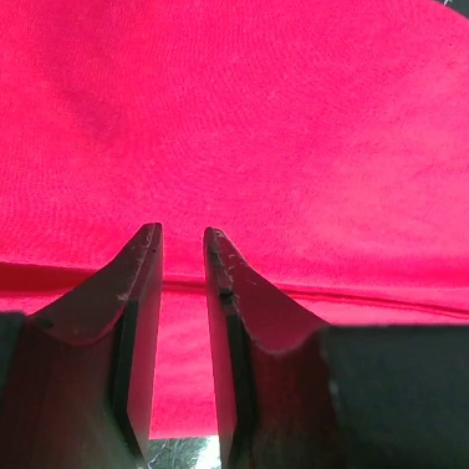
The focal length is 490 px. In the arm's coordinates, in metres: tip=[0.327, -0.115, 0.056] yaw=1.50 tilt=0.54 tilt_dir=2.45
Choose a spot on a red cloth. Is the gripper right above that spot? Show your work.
Red cloth: at (67, 59)
Going straight down, the gripper lands at: (148, 180)
Gap right in the picture ≈ -0.025 m
Gap up in the picture ≈ 0.047 m
Picture right, in the arm's axes = (cos(yaw), sin(yaw)) = (cos(1.50), sin(1.50)) = (0.071, 0.997)
Picture up, in the arm's axes = (-sin(yaw), cos(yaw)) = (-0.997, 0.071)
Move = gap right × picture right + gap up × picture up = -0.025 × (0.071, 0.997) + 0.047 × (-0.997, 0.071) = (-0.049, -0.022) m
Target = tip + move = (0.327, -0.115) + (-0.049, -0.022) = (0.278, -0.137) m
Length of the move = √((-0.049)² + (-0.022)²) = 0.054 m
Lined up (within 0.02 m)? 0.054 ≥ 0.02, so no
